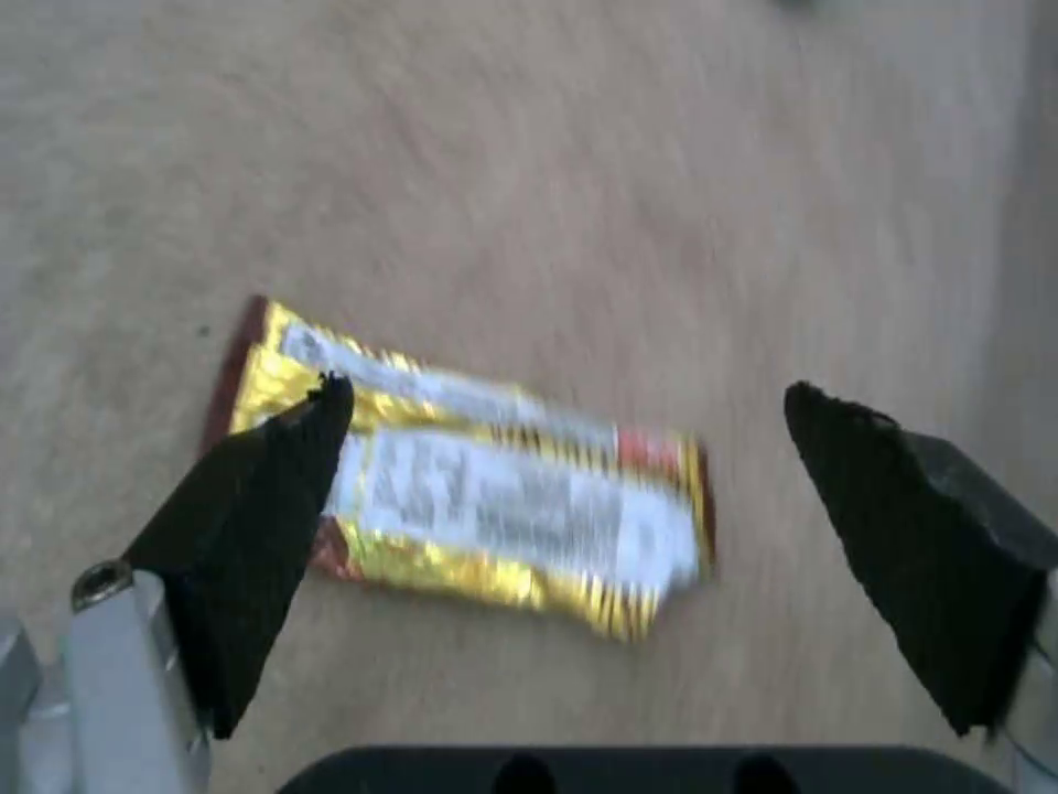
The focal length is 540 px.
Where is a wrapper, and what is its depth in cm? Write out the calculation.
Position in the image: (483, 492)
Edge pixels: (214, 409), (707, 569)
Span in the image = √((707 − 214)² + (569 − 409)²) = 518 px
Real span ≈ 21.2 cm
Distance = focal length × real span / span in the image = 540 × 21.2 / 518 = 22.1 cm
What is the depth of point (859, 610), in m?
0.268
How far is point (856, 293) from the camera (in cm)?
34.6
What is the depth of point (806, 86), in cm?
40.7
